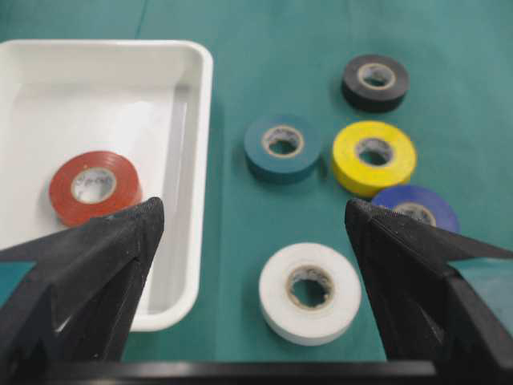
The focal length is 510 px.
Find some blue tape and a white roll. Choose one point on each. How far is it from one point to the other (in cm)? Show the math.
Blue tape: pixel (396, 196), depth ≈ 43.6 cm
White roll: pixel (305, 325), depth ≈ 36.9 cm
Gap across the image ≈ 12.6 cm
Depth gap = 43.6 - 36.9 = 6.7 cm
Straight-line distance = sqrt(gap across the image^2 + depth gap^2) = sqrt(12.6^2 + 6.7^2) = 14.3 cm
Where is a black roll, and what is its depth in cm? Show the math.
Location: (377, 80)
Edges: (343, 79), (408, 87)
Apparent span = sqrt((408 - 343)^2 + (87 - 79)^2) = 65 px
Physical span ≈ 6.4 cm
Distance = focal length * physical span / apparent span = 510 * 6.4 / 65 = 50.2 cm
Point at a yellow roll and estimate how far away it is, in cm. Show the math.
Location: (380, 139)
Edges: (334, 171), (411, 140)
Apparent span = sqrt((411 - 334)^2 + (171 - 140)^2) = 83 px
Physical span ≈ 7.9 cm
Distance = focal length * physical span / apparent span = 510 * 7.9 / 83 = 48.5 cm
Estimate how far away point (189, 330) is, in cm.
38.8
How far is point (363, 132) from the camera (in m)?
0.47
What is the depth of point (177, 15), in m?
0.60
